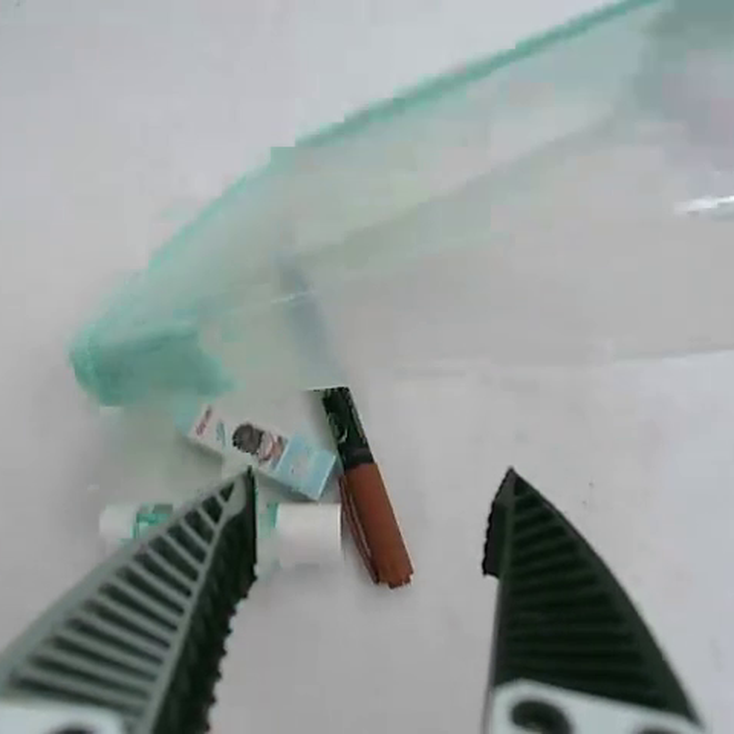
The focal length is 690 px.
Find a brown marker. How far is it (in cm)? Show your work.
Position in the image: (367, 511)
Edges: (327, 390), (394, 586)
Size in pixels = sqrt((394 - 327)**2 + (586 - 390)**2) = 207 px
True size ~ 7.0 cm
Depth = focal length * true size / size in pixels = 690 * 7.0 / 207 = 23.3 cm
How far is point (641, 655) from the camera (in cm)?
8.3
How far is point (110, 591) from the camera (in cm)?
9.5
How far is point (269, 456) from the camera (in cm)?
24.1
